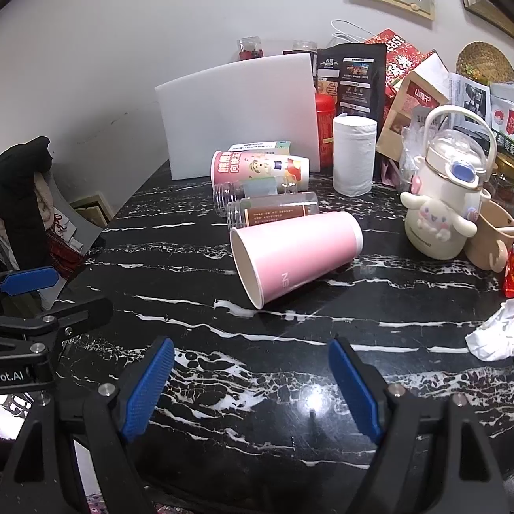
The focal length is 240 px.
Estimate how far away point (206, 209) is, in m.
0.432
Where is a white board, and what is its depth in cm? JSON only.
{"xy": [251, 101], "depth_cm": 38.6}
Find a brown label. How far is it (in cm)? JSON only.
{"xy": [257, 214], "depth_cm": 30.7}
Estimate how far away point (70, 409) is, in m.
0.061
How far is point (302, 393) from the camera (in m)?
0.204
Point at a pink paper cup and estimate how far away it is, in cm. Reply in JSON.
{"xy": [282, 256], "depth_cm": 22.3}
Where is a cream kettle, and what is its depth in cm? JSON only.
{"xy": [446, 195], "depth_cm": 19.4}
